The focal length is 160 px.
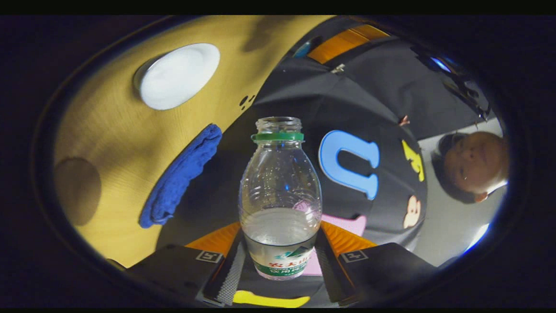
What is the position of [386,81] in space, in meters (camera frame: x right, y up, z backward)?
(0.557, 0.458, -0.548)

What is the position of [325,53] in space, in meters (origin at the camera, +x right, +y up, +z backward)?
(0.207, 0.532, -0.518)

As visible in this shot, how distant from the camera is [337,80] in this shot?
0.570 metres

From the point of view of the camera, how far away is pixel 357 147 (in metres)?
0.552

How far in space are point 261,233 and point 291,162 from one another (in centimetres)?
6.3

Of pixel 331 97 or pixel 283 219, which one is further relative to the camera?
pixel 331 97

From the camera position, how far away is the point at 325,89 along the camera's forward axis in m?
0.589

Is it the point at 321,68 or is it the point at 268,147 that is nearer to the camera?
the point at 268,147

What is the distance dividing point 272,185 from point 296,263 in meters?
0.087

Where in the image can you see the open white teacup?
(177, 76)

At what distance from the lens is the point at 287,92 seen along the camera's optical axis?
1.947 ft

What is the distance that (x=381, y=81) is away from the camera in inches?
21.72

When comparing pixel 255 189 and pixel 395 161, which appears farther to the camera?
pixel 395 161

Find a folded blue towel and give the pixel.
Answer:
(180, 170)

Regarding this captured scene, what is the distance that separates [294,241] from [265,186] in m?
0.052

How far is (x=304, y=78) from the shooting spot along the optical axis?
22.61 inches

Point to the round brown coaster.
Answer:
[77, 191]

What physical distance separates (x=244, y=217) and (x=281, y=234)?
0.031 meters

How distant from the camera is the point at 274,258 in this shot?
0.099 meters

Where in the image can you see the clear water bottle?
(280, 191)

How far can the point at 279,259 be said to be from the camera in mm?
99
